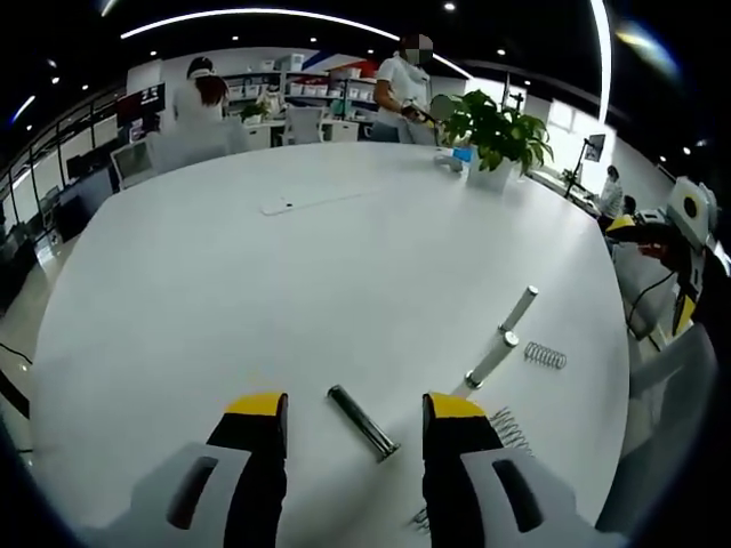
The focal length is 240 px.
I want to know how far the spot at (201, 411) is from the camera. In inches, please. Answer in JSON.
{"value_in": 5}
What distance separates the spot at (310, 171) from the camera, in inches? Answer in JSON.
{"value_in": 21}
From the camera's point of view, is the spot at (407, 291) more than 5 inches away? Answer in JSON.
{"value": true}
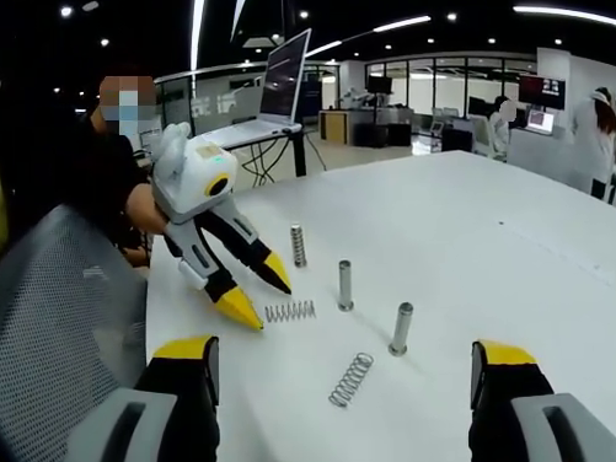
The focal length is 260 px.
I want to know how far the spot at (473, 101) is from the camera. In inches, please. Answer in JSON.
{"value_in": 143}
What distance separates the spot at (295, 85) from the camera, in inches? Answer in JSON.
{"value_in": 21}
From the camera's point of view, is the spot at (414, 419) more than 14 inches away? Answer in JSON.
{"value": false}
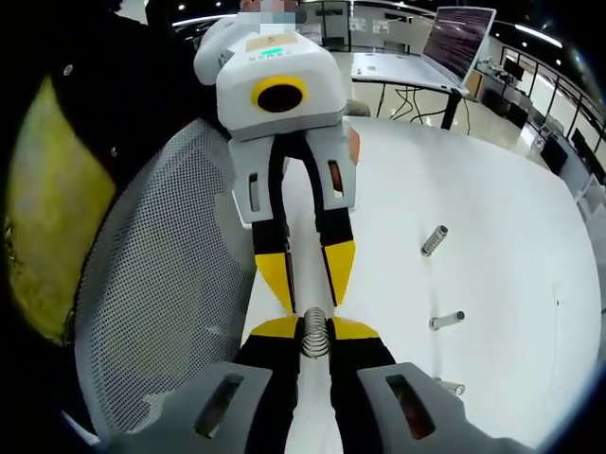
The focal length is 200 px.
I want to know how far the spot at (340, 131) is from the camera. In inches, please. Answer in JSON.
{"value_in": 5}
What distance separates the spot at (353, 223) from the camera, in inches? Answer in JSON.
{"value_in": 11}
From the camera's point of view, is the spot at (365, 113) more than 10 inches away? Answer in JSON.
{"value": true}
